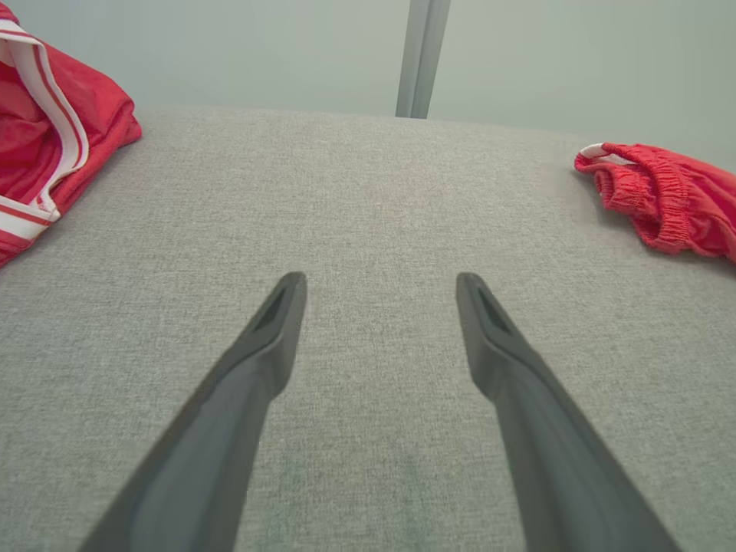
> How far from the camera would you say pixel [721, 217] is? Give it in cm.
24.2 centimeters.
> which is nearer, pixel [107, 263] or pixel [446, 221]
Pixel [107, 263].
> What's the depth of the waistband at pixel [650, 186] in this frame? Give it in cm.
26.1 centimeters.
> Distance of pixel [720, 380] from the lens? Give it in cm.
19.7 centimeters.
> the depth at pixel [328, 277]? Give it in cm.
21.7 centimeters.
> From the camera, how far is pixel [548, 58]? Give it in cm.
70.6 centimeters.
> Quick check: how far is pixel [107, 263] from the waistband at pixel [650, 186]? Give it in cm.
36.0 centimeters.
